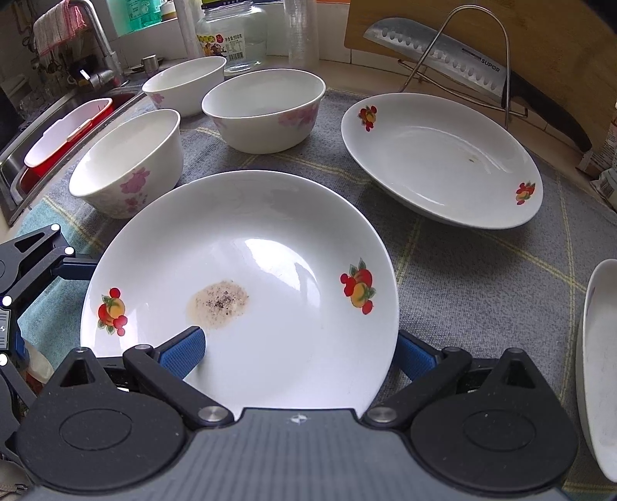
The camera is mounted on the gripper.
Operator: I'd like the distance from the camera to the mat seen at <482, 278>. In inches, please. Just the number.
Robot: 6.4
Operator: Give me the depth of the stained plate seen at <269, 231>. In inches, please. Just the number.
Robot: 7.2
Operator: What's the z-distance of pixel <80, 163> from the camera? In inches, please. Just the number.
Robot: 7.5
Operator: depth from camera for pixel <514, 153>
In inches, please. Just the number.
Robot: 7.7
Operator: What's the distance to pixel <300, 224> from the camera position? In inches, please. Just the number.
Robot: 6.9
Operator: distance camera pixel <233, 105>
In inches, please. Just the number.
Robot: 9.7
